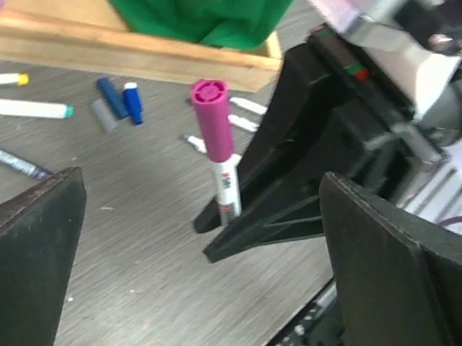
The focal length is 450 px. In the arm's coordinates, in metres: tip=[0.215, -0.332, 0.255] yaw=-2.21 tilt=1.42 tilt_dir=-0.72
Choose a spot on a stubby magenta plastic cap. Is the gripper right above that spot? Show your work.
Stubby magenta plastic cap: pixel (209, 95)
Going straight down, the gripper lands at: (37, 287)
Error right in the picture ≈ -0.007 m, after correcting for the viewing angle (in raw pixels, the point is right of the landing spot)
Error up in the picture ≈ 0.021 m
Picture right, in the arm's axes = (cos(yaw), sin(yaw)) = (cos(-2.21), sin(-2.21)) = (-0.597, -0.803)
Picture up, in the arm's axes = (-sin(yaw), cos(yaw)) = (0.803, -0.597)
Move = error right · picture right + error up · picture up = -0.007 · (-0.597, -0.803) + 0.021 · (0.803, -0.597) = (0.021, -0.007) m
Target = tip + move = (0.215, -0.332) + (0.021, -0.007) = (0.236, -0.339) m
Length of the move = √(0.021² + (-0.007)²) = 0.022 m
Lined up (within 0.02 m)? 0.022 ≥ 0.02, so no
